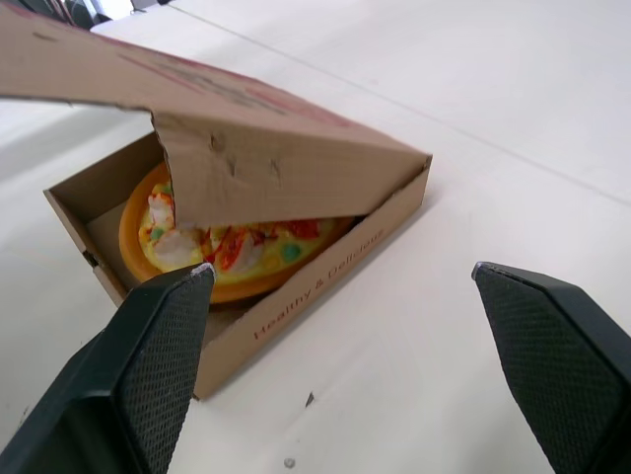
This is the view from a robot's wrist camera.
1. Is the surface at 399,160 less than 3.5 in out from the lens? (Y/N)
N
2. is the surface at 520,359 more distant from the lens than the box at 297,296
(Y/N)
N
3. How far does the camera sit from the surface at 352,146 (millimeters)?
183 mm
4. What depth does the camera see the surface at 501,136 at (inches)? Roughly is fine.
12 in
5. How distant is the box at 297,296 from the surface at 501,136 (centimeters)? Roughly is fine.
22 cm
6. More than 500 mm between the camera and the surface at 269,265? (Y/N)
N
